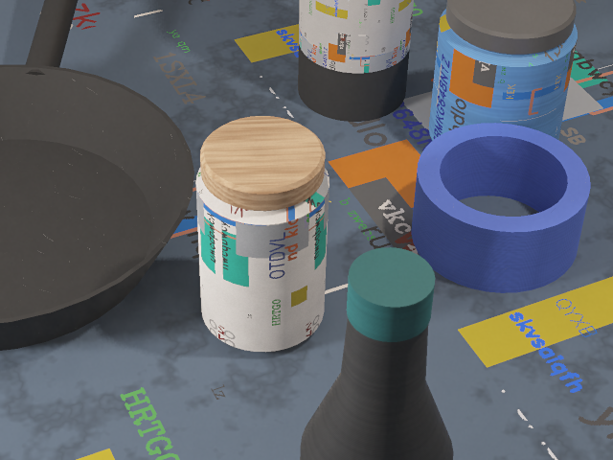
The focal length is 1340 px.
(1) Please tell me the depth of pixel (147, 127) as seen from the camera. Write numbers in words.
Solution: Eighty-five centimetres.
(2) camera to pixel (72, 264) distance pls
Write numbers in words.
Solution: Eighty centimetres.
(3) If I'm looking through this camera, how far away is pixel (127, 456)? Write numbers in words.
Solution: Sixty-nine centimetres.
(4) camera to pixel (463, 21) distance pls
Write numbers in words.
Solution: Eighty-two centimetres.
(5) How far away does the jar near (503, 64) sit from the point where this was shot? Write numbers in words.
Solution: Eighty-one centimetres.
